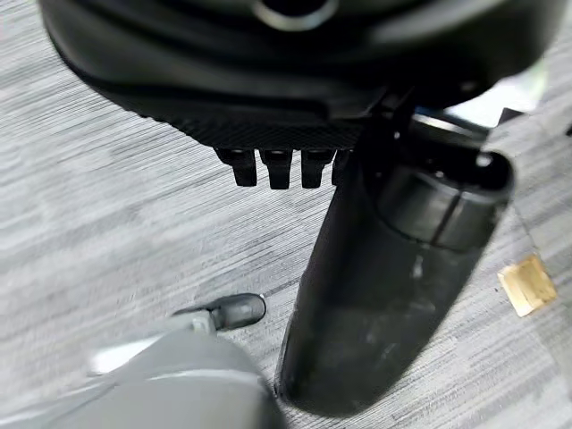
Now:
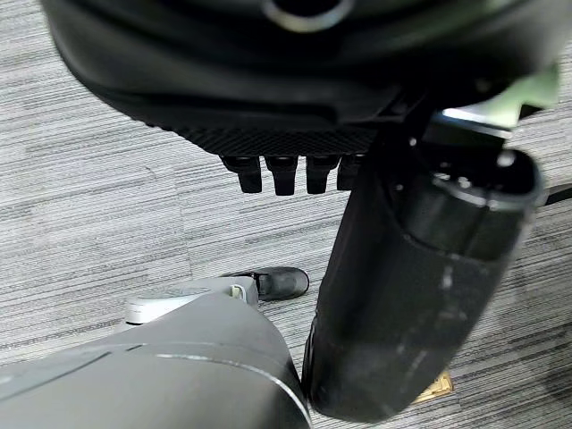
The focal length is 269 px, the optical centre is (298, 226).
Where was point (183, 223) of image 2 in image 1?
[290, 196]
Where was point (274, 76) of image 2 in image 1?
on the gripper
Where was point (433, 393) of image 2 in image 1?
[532, 296]
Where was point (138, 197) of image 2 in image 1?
hidden
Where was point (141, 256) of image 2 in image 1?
[260, 234]
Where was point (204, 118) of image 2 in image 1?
on the gripper
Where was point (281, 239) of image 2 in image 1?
hidden
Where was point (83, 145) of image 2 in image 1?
[168, 137]
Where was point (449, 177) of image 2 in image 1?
on the gripper
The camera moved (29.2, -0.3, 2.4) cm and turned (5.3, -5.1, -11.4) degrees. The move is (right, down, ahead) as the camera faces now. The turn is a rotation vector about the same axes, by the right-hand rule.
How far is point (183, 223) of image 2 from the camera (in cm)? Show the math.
Same point in image 1: (290, 196)
Lens distortion: small
Without the rotation = (290, 196) rotated by (-5.3, 5.1, 11.4) degrees = (317, 222)
Disparity in x = 317 - 183 = 134 px
Pixels from centre = 317 - 298 = 19 px
Depth = (focal length * move right - pixels from centre * move ahead) / disparity = (269 * 29.2 - 19 * 2.4) / 134 = (7854.8 - 45.6) / 134 = 7809.2 / 134 = 58.3 cm
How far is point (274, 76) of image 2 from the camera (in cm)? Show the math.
Same point in image 1: it moves with the camera, so can't triangulate
Estimated depth ≈ 4.8 cm
